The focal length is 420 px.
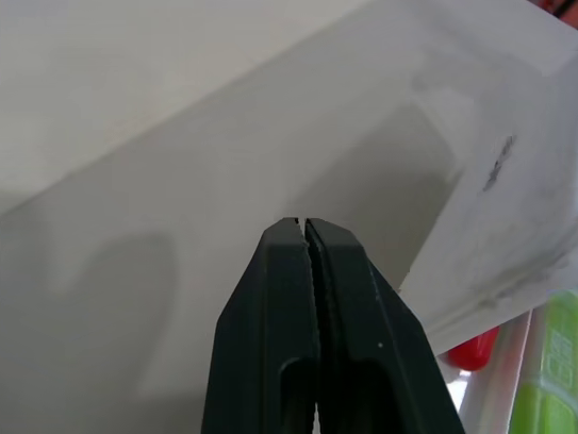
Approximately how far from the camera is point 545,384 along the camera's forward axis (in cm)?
17.1

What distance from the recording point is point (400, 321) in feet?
0.22

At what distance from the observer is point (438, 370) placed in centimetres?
6.2

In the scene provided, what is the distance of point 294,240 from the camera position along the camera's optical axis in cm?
7.9

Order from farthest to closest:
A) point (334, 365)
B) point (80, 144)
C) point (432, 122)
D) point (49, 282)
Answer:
point (432, 122), point (80, 144), point (49, 282), point (334, 365)

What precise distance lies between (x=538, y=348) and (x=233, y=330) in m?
0.17

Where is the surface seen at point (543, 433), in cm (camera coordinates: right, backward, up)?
(9.2, -15.5, -7.8)

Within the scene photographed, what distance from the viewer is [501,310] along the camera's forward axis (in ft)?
0.31

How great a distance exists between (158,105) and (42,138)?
5.6 cm

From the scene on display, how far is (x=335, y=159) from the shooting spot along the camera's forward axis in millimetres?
224

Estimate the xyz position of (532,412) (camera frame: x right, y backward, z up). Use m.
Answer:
(0.091, -0.161, -0.074)

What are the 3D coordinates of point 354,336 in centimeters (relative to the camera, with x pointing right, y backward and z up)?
(0.9, -6.1, -1.7)

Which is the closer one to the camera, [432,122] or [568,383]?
[568,383]

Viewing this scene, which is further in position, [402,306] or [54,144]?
[54,144]

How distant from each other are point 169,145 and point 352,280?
5.64 inches

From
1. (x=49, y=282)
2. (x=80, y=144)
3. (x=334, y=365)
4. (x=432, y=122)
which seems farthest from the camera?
(x=432, y=122)

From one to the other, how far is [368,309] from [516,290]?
45mm

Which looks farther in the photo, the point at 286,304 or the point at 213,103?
the point at 213,103

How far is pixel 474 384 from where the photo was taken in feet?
0.55

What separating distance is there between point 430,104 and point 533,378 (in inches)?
7.33

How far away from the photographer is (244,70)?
0.25 m

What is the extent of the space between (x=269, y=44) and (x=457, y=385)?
0.22 meters

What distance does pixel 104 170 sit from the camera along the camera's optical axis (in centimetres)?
16.8
